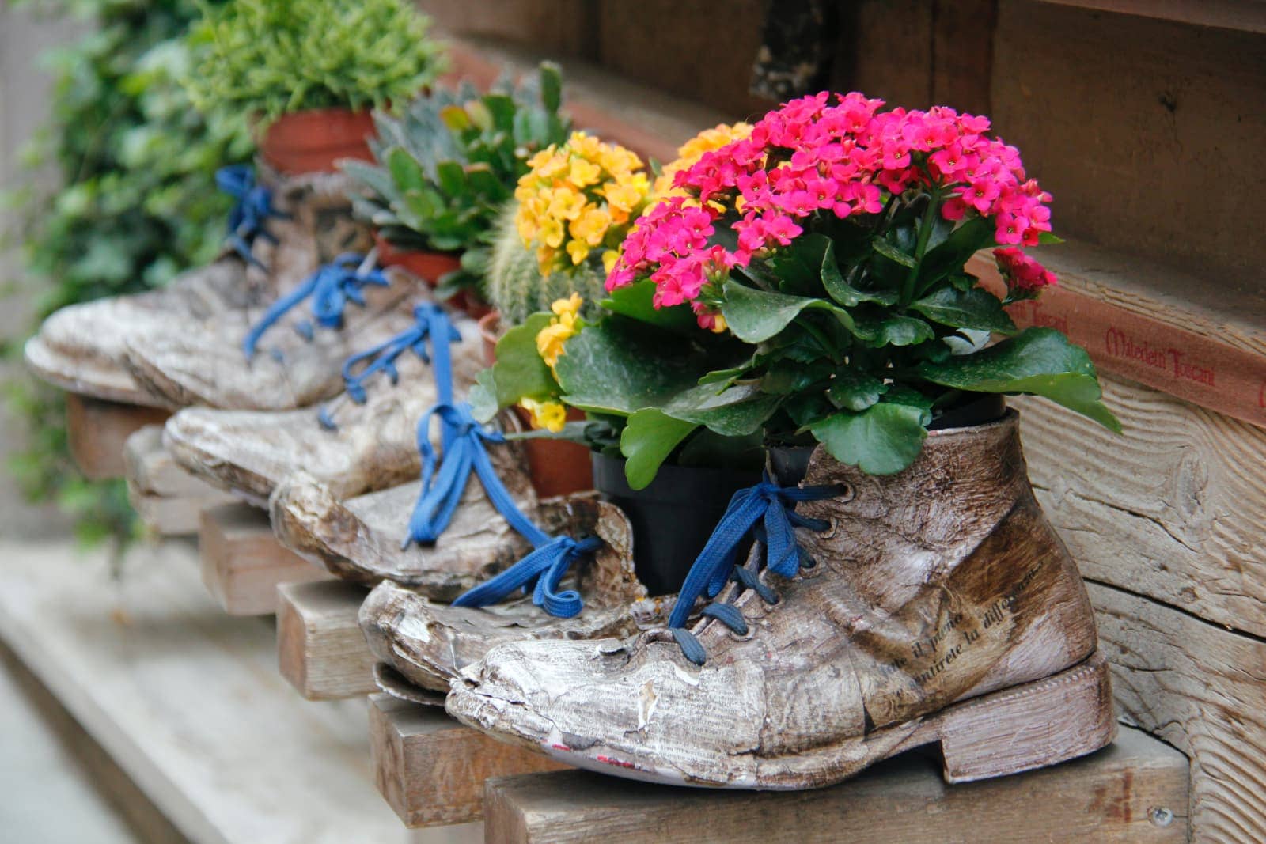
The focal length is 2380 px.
[request] If you measured the boot sole near (955, 727) with a tape, what would you get along its longest side? A rough figure will do.
[reply] 0.27 m
[request] Give the true size of the old boot near (837, 639) along its longest axis. A rough figure will do.
[reply] 0.27 m
